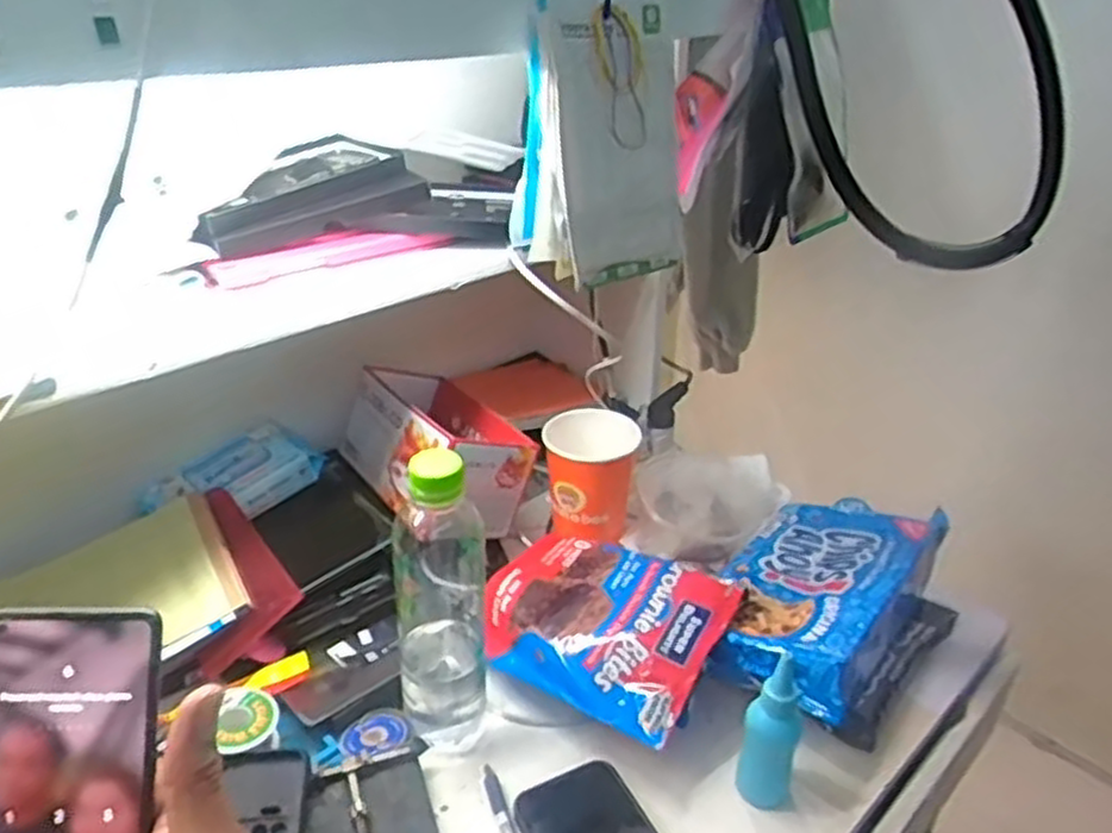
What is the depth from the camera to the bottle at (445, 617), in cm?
56.2
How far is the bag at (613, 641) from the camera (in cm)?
66.3
